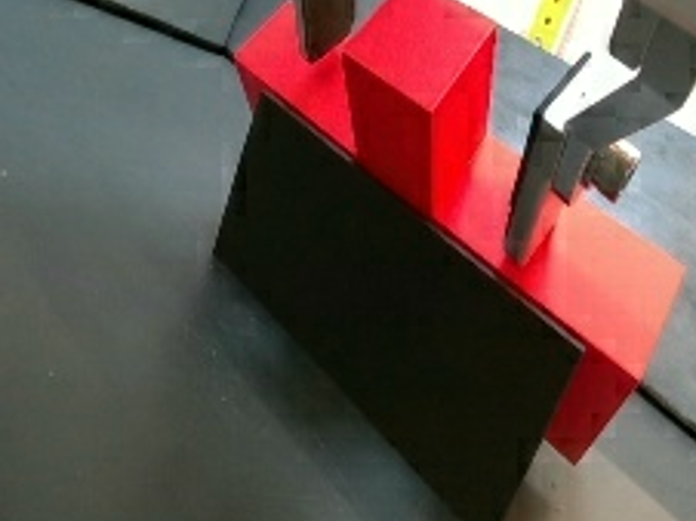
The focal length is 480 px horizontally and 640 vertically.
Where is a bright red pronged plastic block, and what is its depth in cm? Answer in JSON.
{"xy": [420, 72], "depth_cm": 12.2}
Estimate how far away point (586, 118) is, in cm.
10.0
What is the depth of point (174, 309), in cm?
14.0
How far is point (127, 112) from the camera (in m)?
0.242
